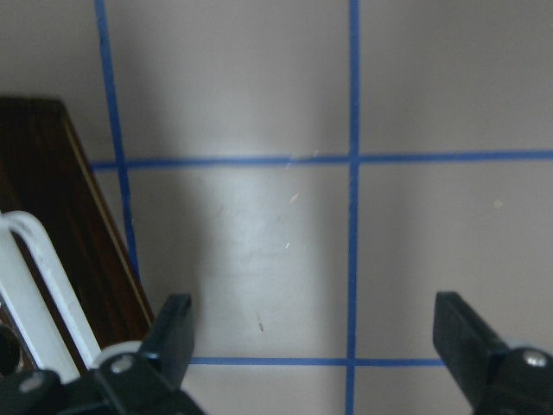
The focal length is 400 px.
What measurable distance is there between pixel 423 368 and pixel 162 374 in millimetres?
430

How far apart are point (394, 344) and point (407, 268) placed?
9.4 cm

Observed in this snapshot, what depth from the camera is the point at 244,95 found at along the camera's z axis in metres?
0.395

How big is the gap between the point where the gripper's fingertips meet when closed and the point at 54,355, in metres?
0.235

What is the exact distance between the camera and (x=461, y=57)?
1.241 feet

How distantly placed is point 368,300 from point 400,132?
0.184 m

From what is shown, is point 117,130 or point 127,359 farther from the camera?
point 117,130

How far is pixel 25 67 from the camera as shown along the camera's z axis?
39.5 cm

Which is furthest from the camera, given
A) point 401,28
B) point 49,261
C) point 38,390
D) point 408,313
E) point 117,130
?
point 408,313

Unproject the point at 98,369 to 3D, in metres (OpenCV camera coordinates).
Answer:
(-0.045, 0.040, 0.097)

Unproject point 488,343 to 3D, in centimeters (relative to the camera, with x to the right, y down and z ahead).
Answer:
(5.5, 3.7, 10.9)

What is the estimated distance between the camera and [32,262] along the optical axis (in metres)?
0.302

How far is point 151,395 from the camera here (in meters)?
0.083

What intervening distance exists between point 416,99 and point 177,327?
34.0 cm

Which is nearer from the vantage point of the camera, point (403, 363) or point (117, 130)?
point (117, 130)

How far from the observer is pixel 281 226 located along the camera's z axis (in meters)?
0.428

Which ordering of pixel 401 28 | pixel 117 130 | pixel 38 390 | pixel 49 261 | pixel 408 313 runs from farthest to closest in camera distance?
pixel 408 313 > pixel 117 130 > pixel 401 28 > pixel 49 261 > pixel 38 390

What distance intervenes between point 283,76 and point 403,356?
1.101 feet

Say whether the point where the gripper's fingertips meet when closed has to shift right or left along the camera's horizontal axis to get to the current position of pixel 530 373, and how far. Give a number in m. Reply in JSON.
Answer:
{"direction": "right", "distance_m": 0.046}

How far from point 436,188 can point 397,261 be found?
0.087 m

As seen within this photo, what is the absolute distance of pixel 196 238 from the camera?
43.4 cm

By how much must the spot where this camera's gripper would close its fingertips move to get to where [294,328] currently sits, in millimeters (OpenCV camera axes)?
(1, 100, 299)

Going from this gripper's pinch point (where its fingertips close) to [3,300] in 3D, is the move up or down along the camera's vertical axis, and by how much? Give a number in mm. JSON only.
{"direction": "down", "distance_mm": 24}

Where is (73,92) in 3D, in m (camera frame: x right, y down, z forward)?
(-0.208, -0.112, 0.399)

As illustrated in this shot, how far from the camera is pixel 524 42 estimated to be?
37.2 cm

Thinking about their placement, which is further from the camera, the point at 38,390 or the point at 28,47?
the point at 28,47

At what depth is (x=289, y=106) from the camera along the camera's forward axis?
39.6cm
